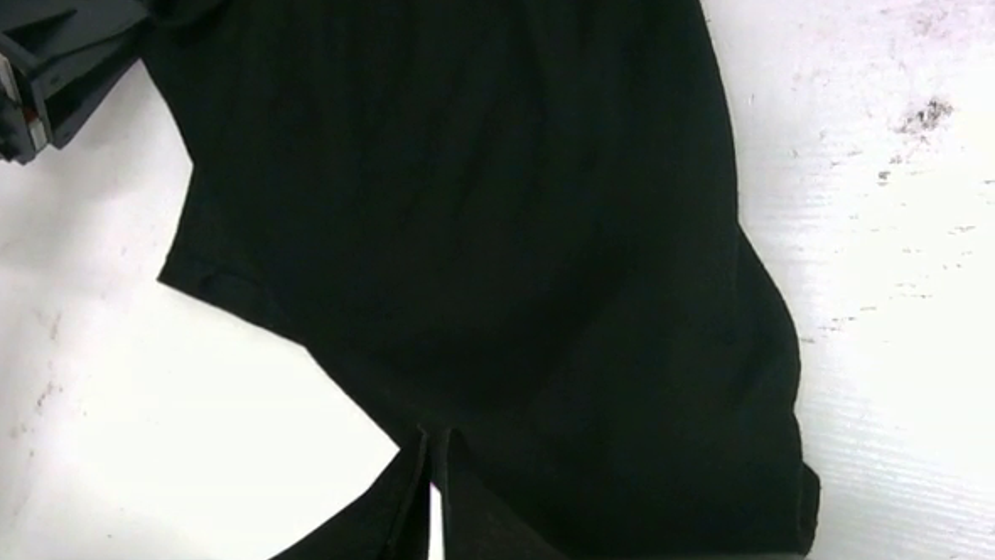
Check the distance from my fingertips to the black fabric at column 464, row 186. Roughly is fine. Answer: ~13 centimetres.
